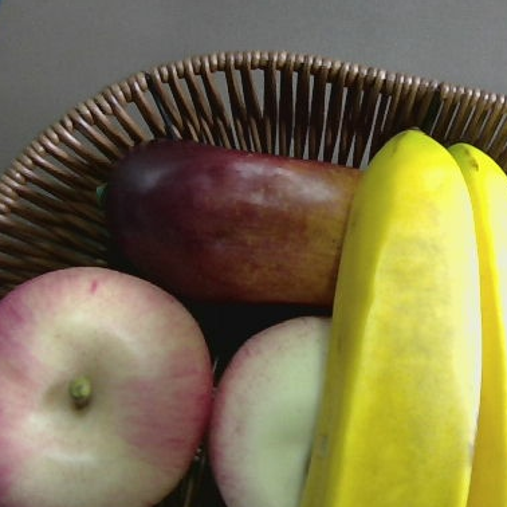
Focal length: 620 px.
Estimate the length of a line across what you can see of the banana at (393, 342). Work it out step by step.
Physical size ≈ 4.1 cm
Opposite edges: (332, 332), (481, 358)
Size in the image = √((481 − 332)² + (358 − 332)²) = 151 px
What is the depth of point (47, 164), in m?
0.225
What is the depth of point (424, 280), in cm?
16.6
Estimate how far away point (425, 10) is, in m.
0.281
